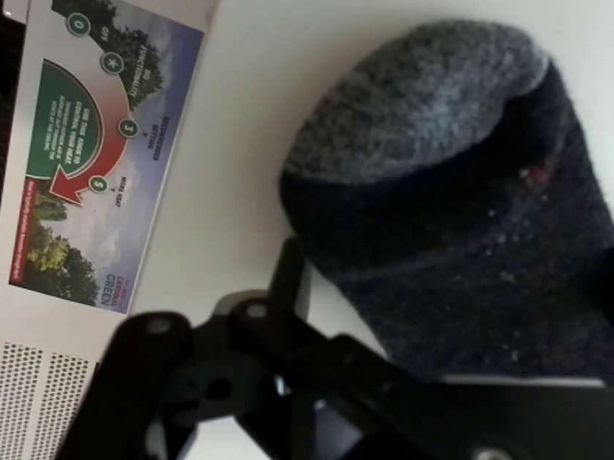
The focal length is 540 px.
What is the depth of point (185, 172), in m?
0.131
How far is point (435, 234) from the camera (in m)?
0.123
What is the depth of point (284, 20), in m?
0.116
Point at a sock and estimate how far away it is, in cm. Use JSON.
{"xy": [443, 203], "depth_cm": 12.3}
